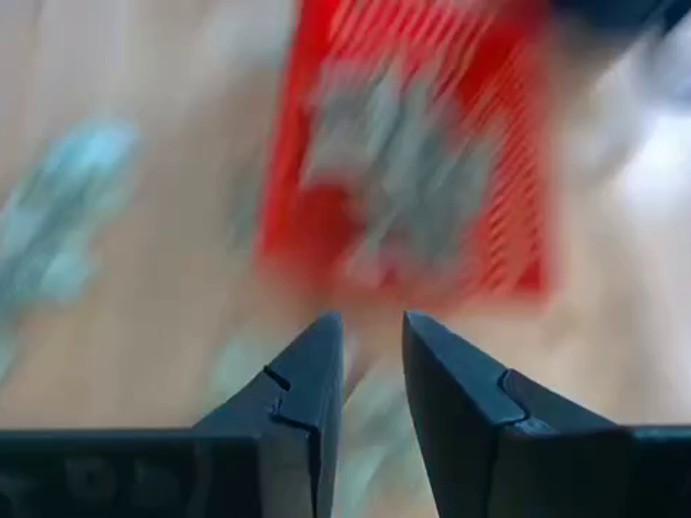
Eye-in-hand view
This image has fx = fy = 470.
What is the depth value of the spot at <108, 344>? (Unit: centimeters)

About 18.9 cm

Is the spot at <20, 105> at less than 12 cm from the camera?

No

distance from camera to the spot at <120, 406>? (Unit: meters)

About 0.182 m

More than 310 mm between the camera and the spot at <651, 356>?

No

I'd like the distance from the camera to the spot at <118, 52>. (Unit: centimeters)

About 23.4 cm

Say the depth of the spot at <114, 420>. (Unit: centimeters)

About 18.0 cm

